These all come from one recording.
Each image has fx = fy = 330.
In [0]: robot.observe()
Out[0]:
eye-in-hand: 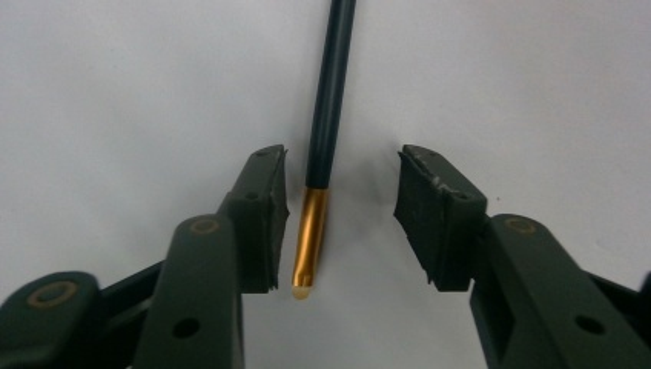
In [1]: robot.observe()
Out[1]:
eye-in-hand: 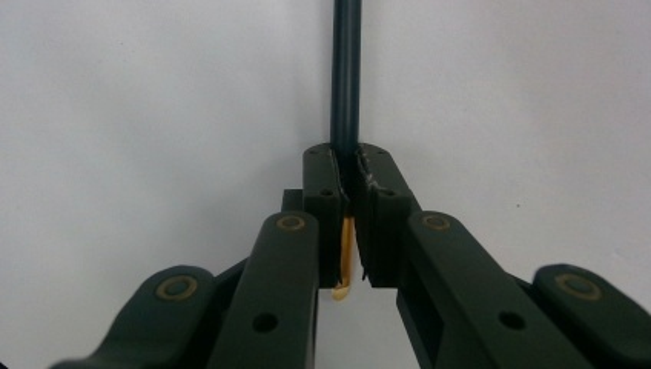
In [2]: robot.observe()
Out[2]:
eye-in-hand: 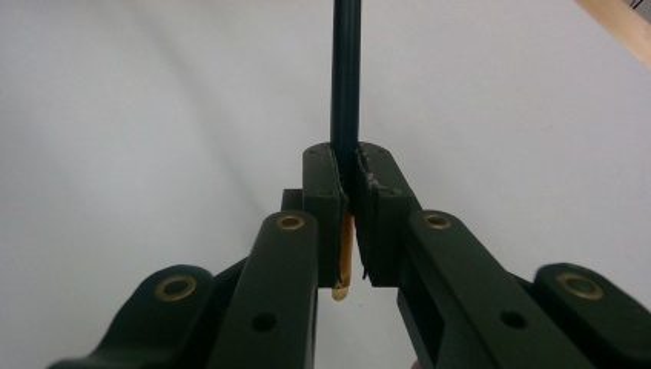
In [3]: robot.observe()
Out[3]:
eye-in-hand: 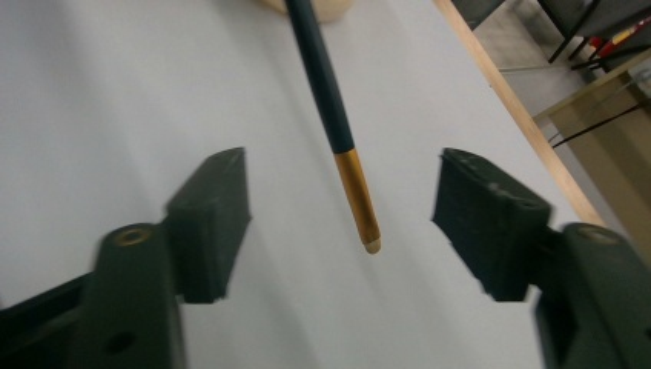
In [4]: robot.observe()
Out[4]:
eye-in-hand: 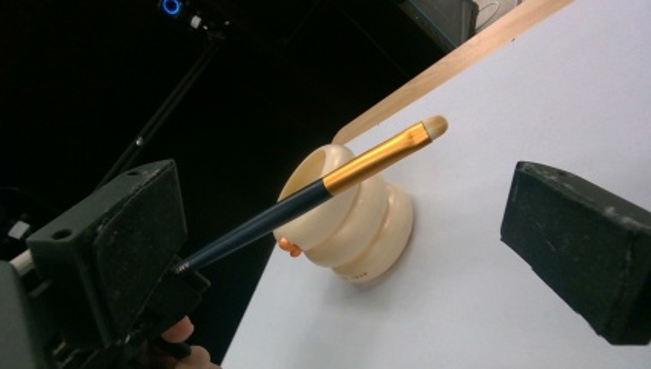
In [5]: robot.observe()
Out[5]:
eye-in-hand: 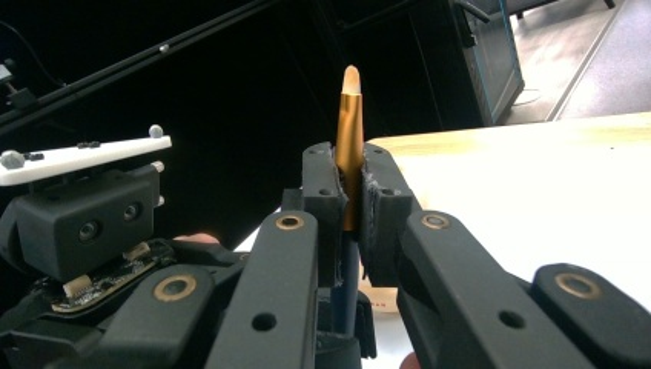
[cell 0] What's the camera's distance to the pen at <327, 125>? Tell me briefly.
104 mm, roughly.

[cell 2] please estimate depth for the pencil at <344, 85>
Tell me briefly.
Maybe 87 mm.

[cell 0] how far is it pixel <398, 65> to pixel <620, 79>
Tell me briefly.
About 71 mm.

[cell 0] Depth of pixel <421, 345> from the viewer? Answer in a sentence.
It's 128 mm away.

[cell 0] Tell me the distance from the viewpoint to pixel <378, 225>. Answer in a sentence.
I'd estimate 117 mm.

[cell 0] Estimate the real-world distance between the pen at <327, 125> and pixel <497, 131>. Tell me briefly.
Approximately 57 mm.

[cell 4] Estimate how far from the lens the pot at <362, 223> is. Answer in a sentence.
The pot at <362, 223> sits about 265 mm away.

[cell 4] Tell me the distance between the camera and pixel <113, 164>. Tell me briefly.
Roughly 1026 mm from the viewpoint.

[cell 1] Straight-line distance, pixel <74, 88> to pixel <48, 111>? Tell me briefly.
Close to 12 mm.

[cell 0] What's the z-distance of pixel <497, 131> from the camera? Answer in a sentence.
The camera is 109 mm from pixel <497, 131>.

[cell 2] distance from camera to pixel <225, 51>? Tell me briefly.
About 196 mm.

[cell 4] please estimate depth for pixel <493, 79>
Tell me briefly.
Estimated at 318 mm.

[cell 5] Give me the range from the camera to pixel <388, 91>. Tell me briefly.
1446 mm.

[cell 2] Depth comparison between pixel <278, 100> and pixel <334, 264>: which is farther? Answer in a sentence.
Pixel <278, 100> is the farther one.

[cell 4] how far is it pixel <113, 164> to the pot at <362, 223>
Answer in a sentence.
It's about 1027 mm.

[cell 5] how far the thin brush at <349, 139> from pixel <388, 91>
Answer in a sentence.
My estimate is 1428 mm.

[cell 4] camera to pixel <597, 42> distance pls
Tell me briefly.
Around 239 mm.

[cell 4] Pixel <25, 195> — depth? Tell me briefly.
About 885 mm.

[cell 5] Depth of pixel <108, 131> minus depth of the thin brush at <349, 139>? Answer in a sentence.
I'd say 847 mm.

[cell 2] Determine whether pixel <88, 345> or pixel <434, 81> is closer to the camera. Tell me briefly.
pixel <88, 345>

